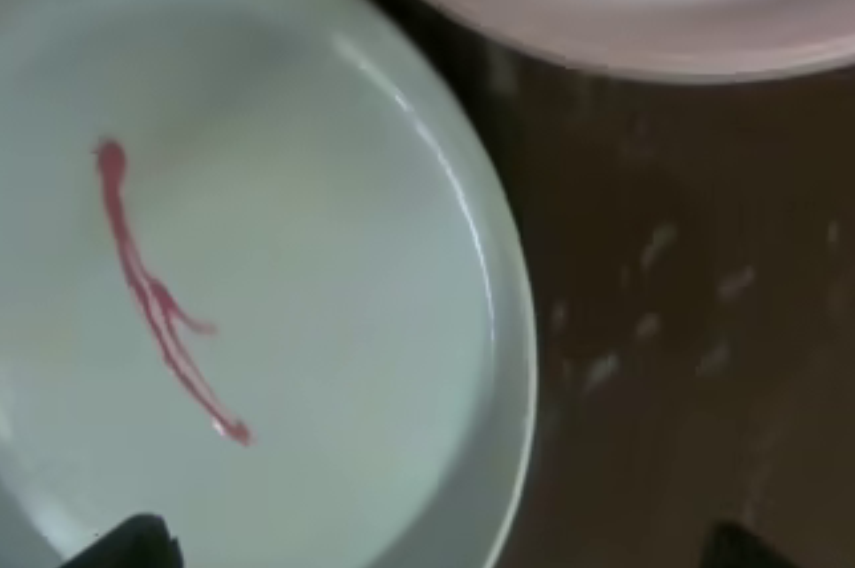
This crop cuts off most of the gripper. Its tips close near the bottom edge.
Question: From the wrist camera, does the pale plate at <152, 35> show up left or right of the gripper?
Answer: left

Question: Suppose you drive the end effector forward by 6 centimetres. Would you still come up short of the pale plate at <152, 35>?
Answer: yes

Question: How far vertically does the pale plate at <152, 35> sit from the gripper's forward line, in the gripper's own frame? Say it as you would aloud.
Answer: three centimetres up

